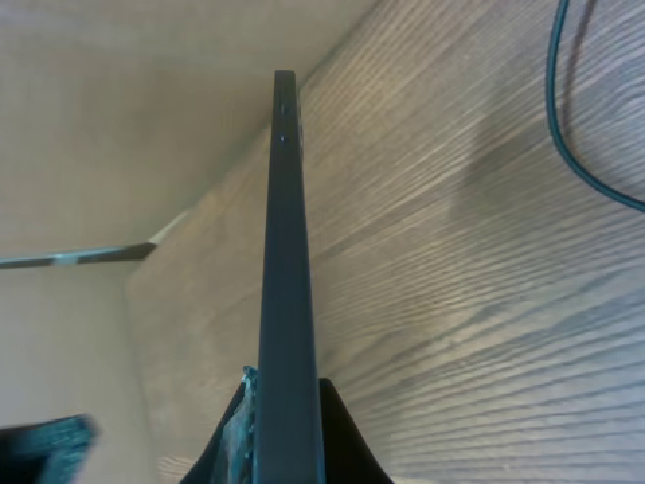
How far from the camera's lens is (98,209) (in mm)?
617

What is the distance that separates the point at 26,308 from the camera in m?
0.845

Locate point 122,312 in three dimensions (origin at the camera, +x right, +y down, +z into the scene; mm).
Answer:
(-452, 160, 965)

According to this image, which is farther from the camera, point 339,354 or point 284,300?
point 339,354

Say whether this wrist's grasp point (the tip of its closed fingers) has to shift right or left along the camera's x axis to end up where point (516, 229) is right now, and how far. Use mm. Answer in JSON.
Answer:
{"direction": "right", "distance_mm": 130}

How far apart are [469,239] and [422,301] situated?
6.5 centimetres

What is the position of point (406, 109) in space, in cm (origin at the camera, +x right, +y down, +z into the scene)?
(6.6, -10.5, 34.8)

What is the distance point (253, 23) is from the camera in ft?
1.133

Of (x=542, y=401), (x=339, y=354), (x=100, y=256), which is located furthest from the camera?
(x=100, y=256)

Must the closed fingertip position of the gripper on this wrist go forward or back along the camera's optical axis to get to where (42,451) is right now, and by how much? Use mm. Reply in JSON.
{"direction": "forward", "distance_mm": 151}

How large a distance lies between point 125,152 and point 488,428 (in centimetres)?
44.3

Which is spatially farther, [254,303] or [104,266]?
[104,266]

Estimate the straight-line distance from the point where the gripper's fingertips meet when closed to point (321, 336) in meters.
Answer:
0.356

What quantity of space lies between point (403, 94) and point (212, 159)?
0.957 ft

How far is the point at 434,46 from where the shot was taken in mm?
325

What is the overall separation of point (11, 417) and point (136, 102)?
28.33 inches

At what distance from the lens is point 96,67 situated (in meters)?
0.340

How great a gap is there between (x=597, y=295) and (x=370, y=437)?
0.780ft

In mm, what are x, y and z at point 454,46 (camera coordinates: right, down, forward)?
(93, -138, 312)

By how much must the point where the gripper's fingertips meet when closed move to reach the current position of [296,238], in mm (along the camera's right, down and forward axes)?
(0, -35, -7)

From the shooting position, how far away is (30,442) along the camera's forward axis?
0.807 feet

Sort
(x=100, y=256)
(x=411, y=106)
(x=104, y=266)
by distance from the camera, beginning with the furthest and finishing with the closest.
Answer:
(x=104, y=266)
(x=100, y=256)
(x=411, y=106)

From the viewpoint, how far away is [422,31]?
331mm

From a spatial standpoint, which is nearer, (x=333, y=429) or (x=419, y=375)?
(x=333, y=429)

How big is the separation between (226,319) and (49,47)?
0.391 meters

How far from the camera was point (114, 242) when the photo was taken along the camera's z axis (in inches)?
30.78

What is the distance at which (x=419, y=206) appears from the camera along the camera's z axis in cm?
34.3
